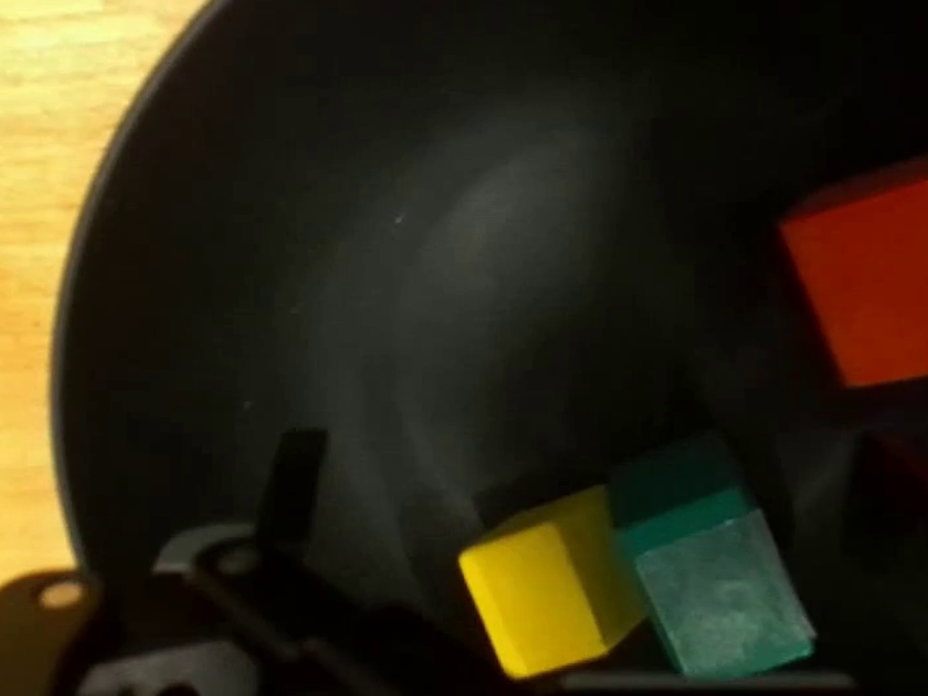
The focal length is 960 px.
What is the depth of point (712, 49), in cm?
16.1
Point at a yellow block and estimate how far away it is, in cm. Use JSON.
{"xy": [553, 587], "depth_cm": 17.1}
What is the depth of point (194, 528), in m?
0.174
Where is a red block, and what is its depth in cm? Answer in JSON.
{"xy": [897, 240], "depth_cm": 14.9}
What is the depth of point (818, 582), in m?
0.186
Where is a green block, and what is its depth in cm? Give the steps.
Pixel: (692, 535)
Edge pixels: (642, 592), (770, 536)
Size in the image = √((770 − 642)² + (592 − 536)²) = 140 px
True size ≈ 2.3 cm
Depth = focal length × true size / size in the image = 960 × 2.3 / 140 = 15.8 cm
